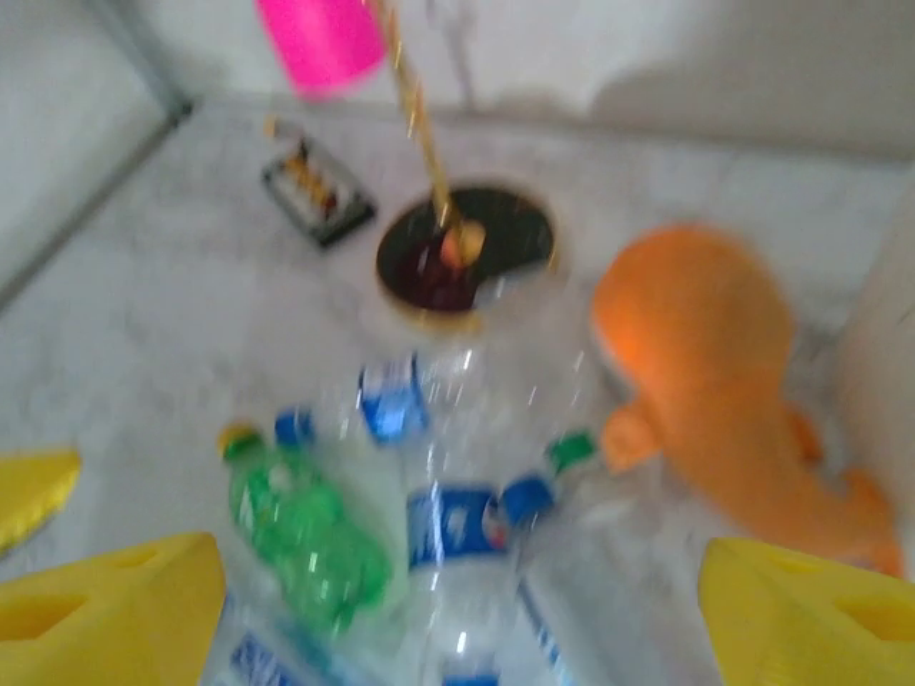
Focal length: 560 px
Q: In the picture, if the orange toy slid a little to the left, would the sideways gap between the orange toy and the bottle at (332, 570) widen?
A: no
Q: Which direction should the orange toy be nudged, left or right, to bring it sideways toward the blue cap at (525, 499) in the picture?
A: left
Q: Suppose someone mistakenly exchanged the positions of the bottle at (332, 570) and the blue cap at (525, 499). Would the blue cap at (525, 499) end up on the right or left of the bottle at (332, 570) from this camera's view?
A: left
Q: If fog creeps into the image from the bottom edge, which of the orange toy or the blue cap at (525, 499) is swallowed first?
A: the blue cap
